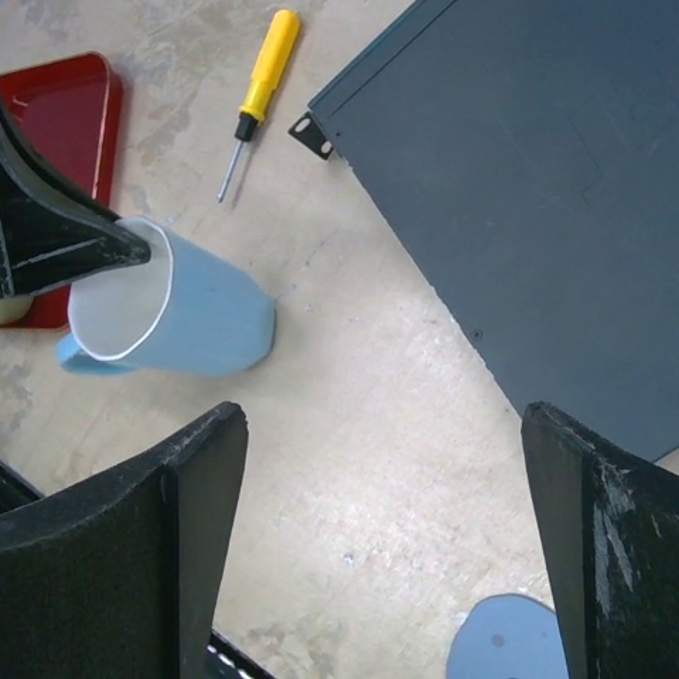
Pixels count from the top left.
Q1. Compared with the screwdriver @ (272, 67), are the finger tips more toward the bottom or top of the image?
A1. bottom

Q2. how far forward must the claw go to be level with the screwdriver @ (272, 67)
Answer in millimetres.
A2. 353

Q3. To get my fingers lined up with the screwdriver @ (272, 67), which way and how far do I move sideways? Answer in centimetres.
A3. 8.4 to the left

